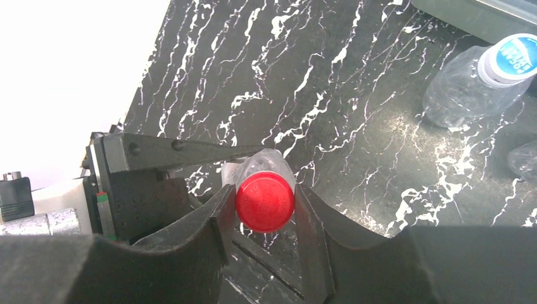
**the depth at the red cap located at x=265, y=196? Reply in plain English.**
It's roughly 14.2 cm from the lens.

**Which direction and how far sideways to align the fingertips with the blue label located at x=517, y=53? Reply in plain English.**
16.3 cm right, approximately.

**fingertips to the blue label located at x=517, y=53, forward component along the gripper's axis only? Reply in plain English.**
Looks like 7.9 cm.

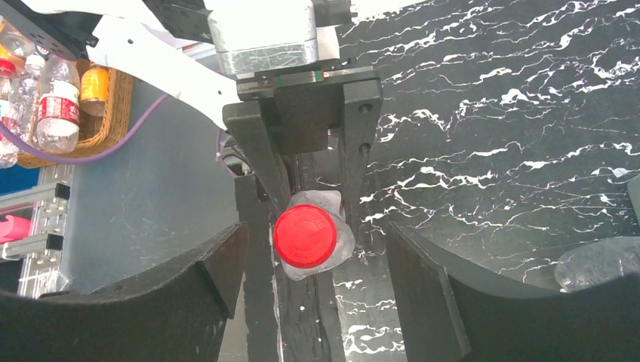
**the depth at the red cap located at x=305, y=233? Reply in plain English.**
It's roughly 15.8 cm from the lens.

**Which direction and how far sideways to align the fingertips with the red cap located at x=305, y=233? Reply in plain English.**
0.5 cm left, approximately.

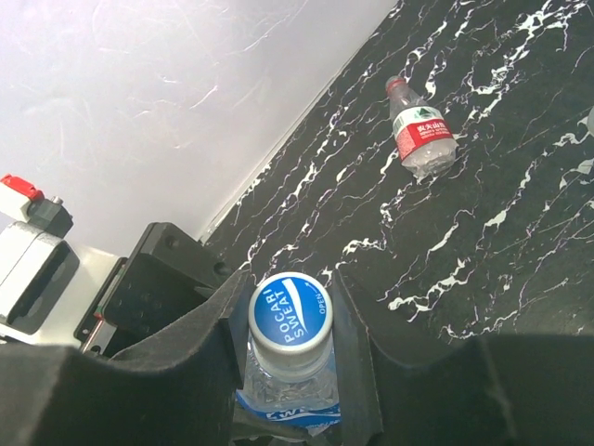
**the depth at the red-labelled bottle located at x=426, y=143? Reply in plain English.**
It's roughly 52.4 cm from the lens.

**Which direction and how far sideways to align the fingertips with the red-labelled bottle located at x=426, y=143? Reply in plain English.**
17.4 cm right, approximately.

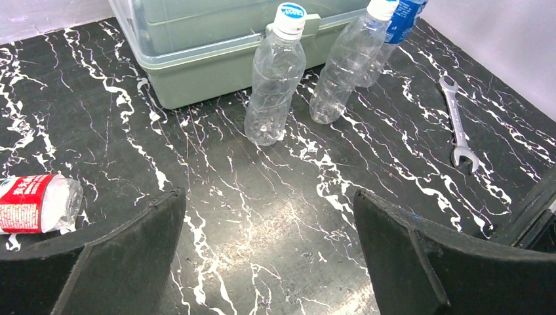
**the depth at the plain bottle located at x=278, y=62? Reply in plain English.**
It's roughly 30.8 cm from the lens.

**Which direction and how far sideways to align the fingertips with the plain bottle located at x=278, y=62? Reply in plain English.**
0.9 cm right, approximately.

